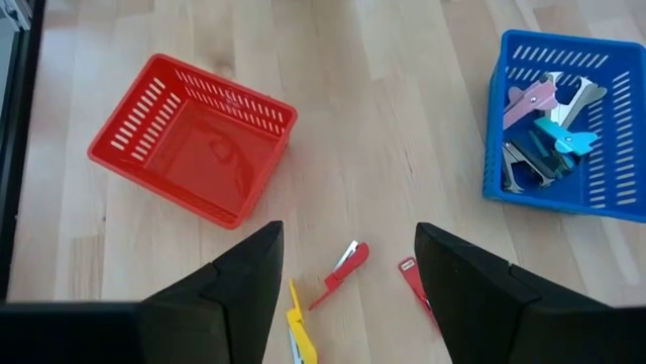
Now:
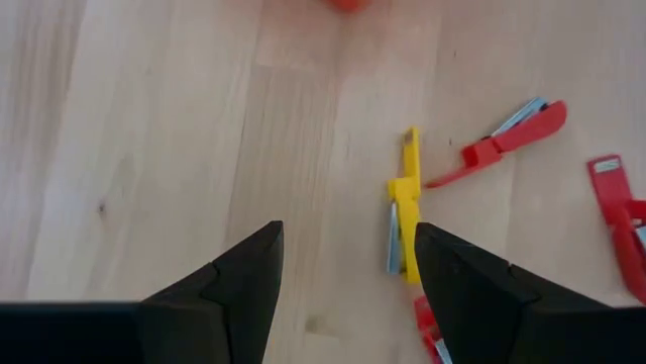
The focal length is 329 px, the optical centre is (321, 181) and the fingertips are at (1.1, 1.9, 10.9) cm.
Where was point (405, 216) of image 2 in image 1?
[297, 334]
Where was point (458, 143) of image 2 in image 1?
[322, 276]
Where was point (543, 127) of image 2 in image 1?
[359, 259]
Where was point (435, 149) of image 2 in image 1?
[311, 283]
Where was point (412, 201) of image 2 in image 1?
[298, 323]
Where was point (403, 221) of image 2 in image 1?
[296, 339]
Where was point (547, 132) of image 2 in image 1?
[362, 261]
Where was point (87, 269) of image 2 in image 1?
out of view
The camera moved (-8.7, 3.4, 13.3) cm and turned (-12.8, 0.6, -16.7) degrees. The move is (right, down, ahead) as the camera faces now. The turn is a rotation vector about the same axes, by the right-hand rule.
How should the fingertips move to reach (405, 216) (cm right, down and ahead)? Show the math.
In image 1: (297, 334)
Lens distortion: small
Corrected for the turn = (297, 334) rotated by (12.8, -0.6, 16.7) degrees = (266, 240)
Parallax in x = 266 - 405 = -139 px
Pixels from centre = 266 - 321 = -55 px
Depth = (focal length * move right - pixels from centre * move ahead) / parallax = (329 * (-8.7) - (-55) * 13.3) / (-139) = (-2862.3 - (-731.5)) / (-139) = -2130.8 / (-139) = 15.3 cm
Right of the camera = (x - centre x) * depth / focal length = (405 - 321) * 15.3 / 329 = 3.9 cm
Down from the camera = (y - centre y) * depth / focal length = (216 - 181) * 15.3 / 329 = 1.6 cm
Offset = (right, down, depth) - fingertips = (3.9, 1.6, 15.3) - (1.1, 1.9, 10.9) = (2.8, -0.3, 4.4) cm
If I closed now, would that point be between the fingertips? no
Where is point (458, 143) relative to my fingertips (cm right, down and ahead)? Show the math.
In image 1: (322, 276)
Lens distortion: small
Corrected for the turn = (322, 276) rotated by (12.8, -0.6, 16.7) degrees = (303, 197)
Parallax in x = 303 - 458 = -155 px
Pixels from centre = 303 - 321 = -18 px
Depth = (focal length * move right - pixels from centre * move ahead) / parallax = (329 * (-8.7) - (-18) * 13.3) / (-155) = (-2862.3 - (-239.4)) / (-155) = -2622.9 / (-155) = 16.9 cm
Right of the camera = (x - centre x) * depth / focal length = (458 - 321) * 16.9 / 329 = 7.0 cm
Down from the camera = (y - centre y) * depth / focal length = (143 - 181) * 16.9 / 329 = -2.0 cm
Offset = (right, down, depth) - fingertips = (7.0, -2.0, 16.9) - (1.1, 1.9, 10.9) = (5.9, -3.9, 6.0) cm
If I closed now, would that point be between the fingertips? no
